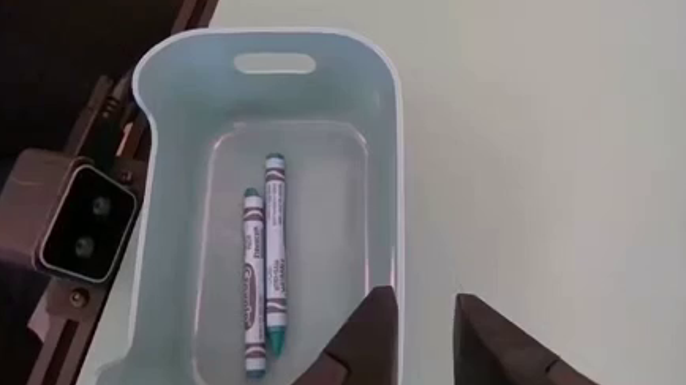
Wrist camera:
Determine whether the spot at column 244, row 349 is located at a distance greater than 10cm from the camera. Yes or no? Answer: Yes.
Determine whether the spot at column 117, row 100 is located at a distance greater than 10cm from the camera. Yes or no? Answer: Yes.
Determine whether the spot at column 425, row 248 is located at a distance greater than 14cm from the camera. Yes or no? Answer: Yes.
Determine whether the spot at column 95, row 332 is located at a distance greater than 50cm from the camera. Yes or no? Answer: No.
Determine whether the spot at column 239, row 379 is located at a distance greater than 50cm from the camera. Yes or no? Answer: No.
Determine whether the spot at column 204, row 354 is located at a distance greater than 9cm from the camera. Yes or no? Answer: Yes.
